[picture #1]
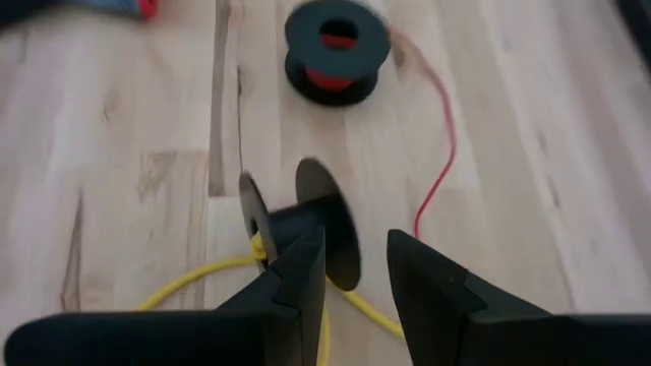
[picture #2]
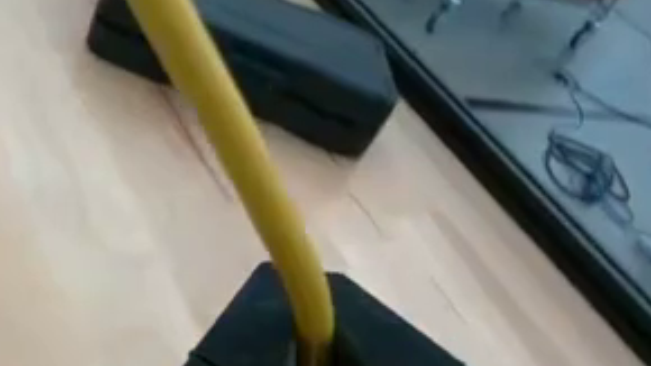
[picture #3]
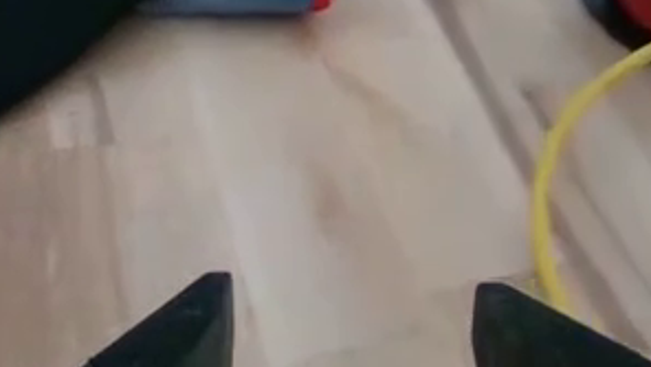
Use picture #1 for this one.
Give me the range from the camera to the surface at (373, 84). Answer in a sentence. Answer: Looking through the camera, the surface at (373, 84) is about 23.4 centimeters away.
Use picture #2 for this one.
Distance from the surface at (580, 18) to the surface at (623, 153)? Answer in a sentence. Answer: The surface at (623, 153) and the surface at (580, 18) are 146.2 centimeters apart.
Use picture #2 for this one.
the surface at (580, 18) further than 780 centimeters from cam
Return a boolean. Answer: false
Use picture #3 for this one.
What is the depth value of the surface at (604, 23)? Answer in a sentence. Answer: Relative to the camera, the surface at (604, 23) sits at a depth of 26.1 centimeters.
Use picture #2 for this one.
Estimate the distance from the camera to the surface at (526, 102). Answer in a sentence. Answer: The distance from the camera to the surface at (526, 102) is 288.2 centimeters.
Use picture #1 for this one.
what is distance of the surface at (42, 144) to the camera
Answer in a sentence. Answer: The distance between the lens and the surface at (42, 144) is 19.0 centimeters.
